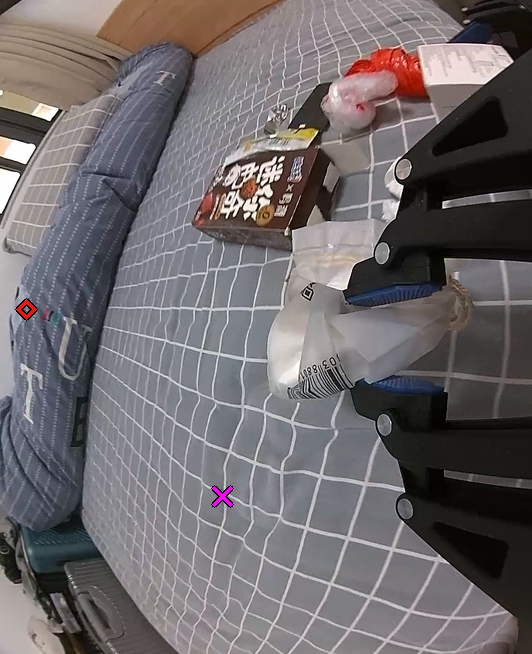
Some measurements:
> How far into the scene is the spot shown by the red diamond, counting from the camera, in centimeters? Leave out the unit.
52.1
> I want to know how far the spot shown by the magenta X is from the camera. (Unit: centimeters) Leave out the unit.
25.2
